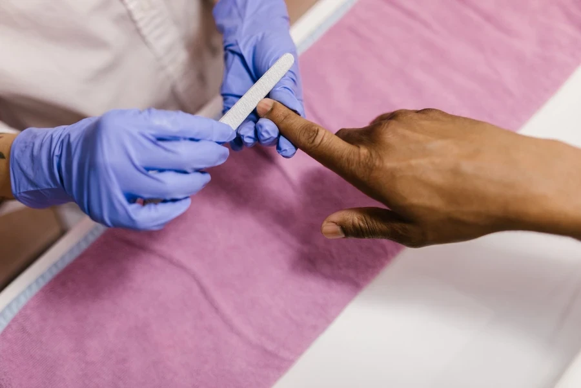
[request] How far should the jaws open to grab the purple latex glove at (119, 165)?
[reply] 8.8 centimeters.
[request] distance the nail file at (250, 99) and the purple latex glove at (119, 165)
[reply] 11.9 centimeters.
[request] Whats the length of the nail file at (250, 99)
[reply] 17.4 centimeters.
